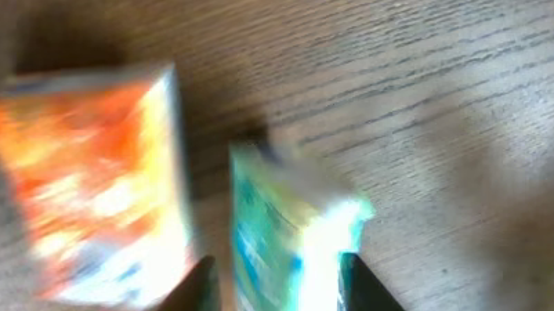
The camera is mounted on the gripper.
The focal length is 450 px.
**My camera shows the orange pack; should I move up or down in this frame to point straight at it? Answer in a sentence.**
In my own camera frame, to point at the orange pack I have to go up.

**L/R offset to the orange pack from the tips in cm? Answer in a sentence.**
The arm's lateral step to align the jaws with the orange pack is 5.6 cm to the left.

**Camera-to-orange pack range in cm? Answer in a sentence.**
The scene depth at the orange pack is 12.5 cm.

